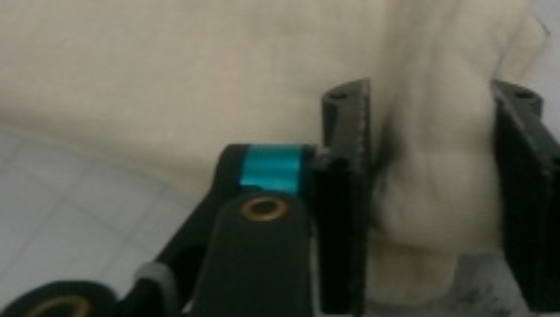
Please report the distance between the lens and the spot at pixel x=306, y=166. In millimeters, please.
75 mm from the camera.
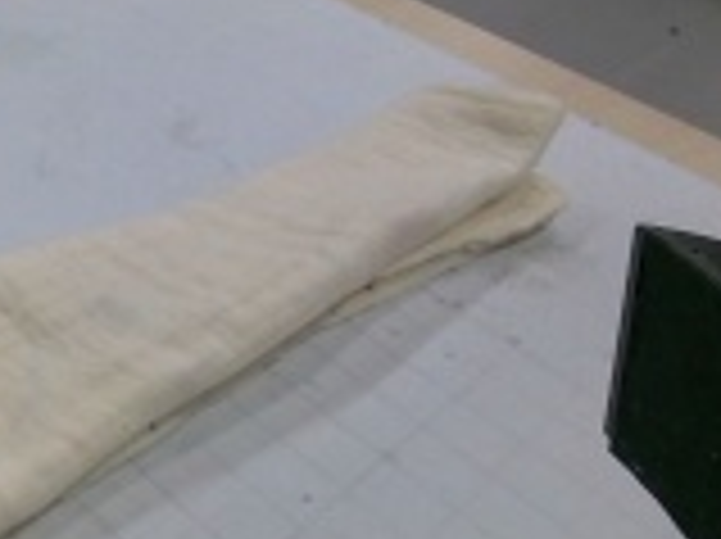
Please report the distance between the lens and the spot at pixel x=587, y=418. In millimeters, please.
327 mm from the camera.
